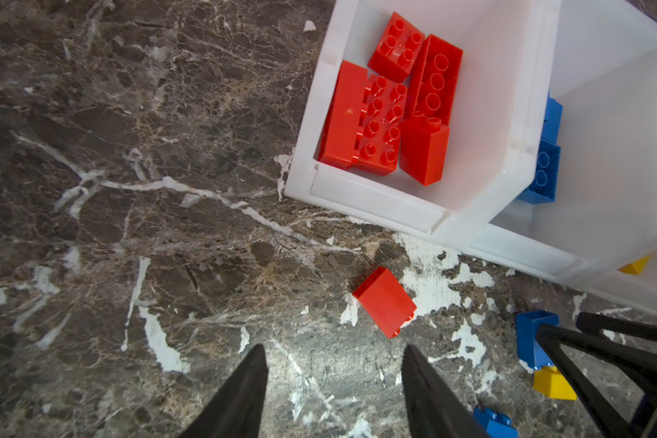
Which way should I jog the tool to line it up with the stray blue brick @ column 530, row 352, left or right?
Right.
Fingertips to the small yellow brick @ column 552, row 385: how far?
24.5 centimetres.
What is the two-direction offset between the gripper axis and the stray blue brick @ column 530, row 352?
17.5 centimetres right / 10.7 centimetres down.
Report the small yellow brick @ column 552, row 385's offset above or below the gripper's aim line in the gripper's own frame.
13.2 centimetres down.
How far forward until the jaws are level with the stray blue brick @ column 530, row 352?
8.1 centimetres.
